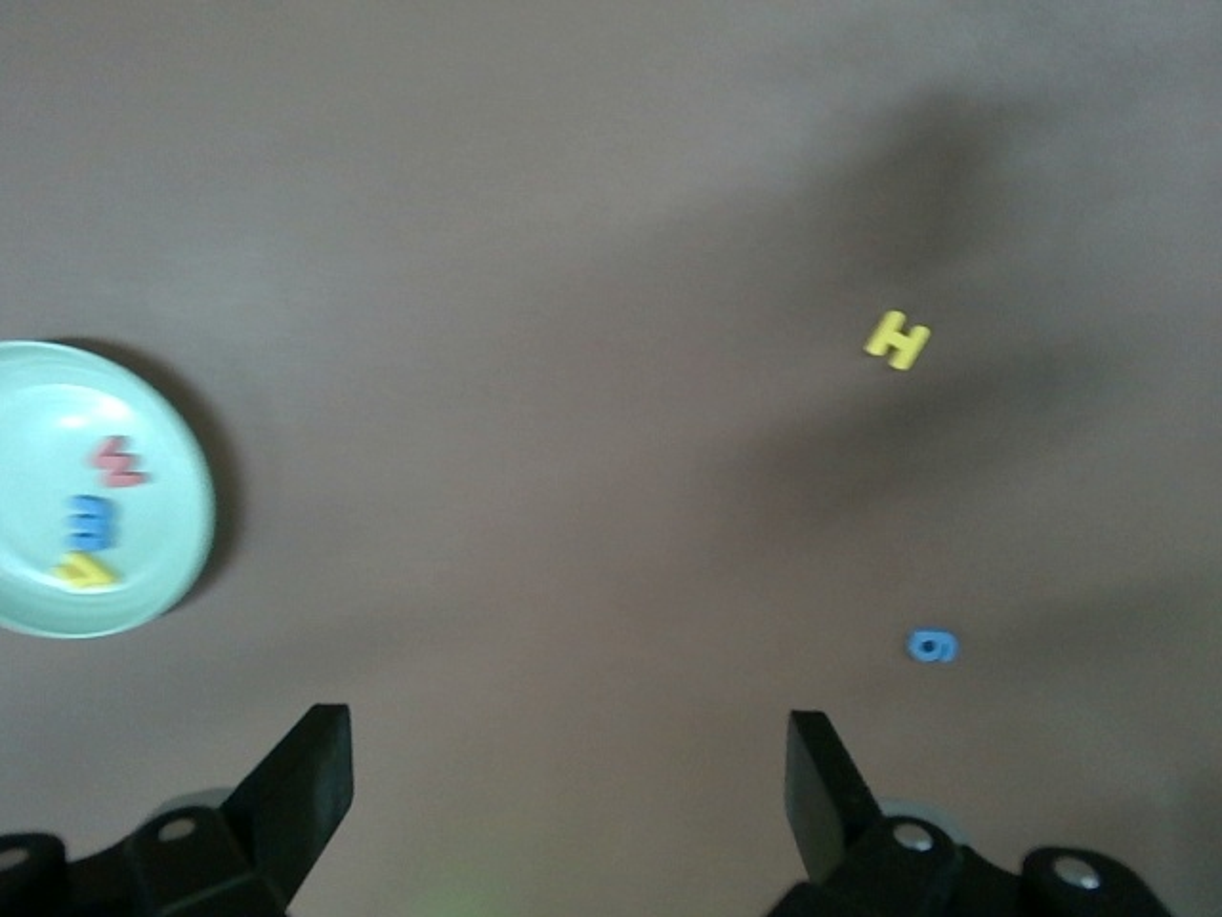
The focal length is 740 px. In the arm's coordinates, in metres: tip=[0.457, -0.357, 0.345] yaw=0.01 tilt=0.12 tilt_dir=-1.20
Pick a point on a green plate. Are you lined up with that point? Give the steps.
Green plate: pixel (168, 501)
Spot straight below the gripper: (578, 453)
Error right in the picture ≈ -0.277 m
Error up in the picture ≈ -0.022 m
Picture right, in the arm's axes = (cos(yaw), sin(yaw)) = (cos(0.01), sin(0.01)) = (1.000, 0.010)
Picture up, in the arm's axes = (-sin(yaw), cos(yaw)) = (-0.010, 1.000)
Move = error right × picture right + error up × picture up = -0.277 × (1.000, 0.010) + (-0.022) × (-0.010, 1.000) = (-0.277, -0.025) m
Target = tip + move = (0.457, -0.357) + (-0.277, -0.025) = (0.180, -0.382) m
Length of the move = √((-0.277)² + (-0.025)²) = 0.278 m
Lined up (within 0.02 m)? 0.278 ≥ 0.02, so no
